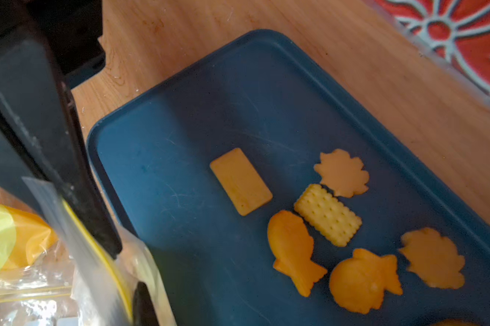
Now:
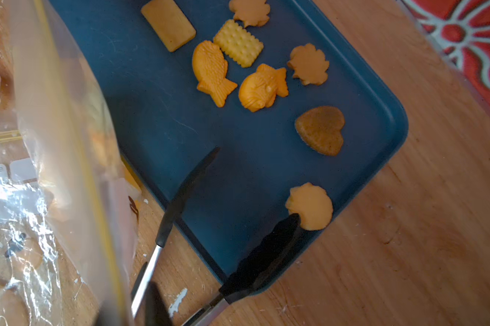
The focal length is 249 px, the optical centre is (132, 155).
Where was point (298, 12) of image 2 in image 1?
[409, 178]
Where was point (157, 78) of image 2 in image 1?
[224, 244]
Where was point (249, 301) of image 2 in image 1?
out of view
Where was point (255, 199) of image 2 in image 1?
out of view
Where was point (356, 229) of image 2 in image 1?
out of view
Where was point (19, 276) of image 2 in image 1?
out of view
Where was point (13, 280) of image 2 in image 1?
out of view
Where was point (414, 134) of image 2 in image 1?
out of view
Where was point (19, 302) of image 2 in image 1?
out of view
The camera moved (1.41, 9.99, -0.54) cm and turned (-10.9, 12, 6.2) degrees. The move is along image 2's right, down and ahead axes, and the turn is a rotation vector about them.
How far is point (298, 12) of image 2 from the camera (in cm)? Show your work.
Same point in image 1: (409, 178)
Lens distortion: small, but non-square pixels can throw off triangulation
Depth by eye: about 28.8 cm
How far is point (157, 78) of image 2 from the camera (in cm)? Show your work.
Same point in image 1: (224, 244)
Lens distortion: small, but non-square pixels can throw off triangulation
Depth by eye: about 26.3 cm
